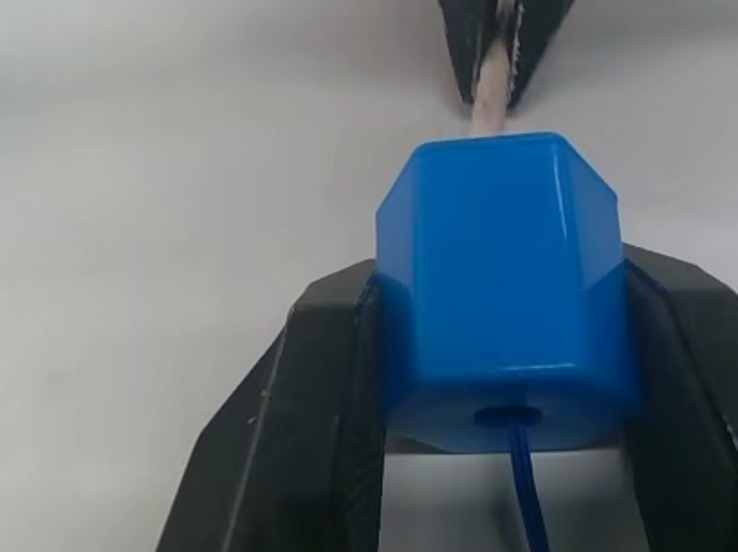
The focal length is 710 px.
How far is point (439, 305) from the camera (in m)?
0.077
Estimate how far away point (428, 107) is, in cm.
12.4
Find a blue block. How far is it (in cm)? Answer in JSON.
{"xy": [507, 293], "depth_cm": 7.6}
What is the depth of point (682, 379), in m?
0.067
